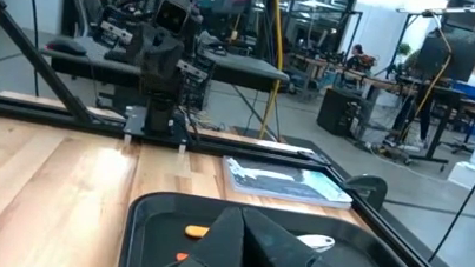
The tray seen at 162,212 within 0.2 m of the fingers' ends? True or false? False.
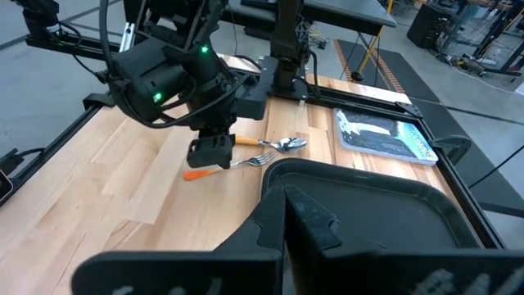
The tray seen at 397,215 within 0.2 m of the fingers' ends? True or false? False.
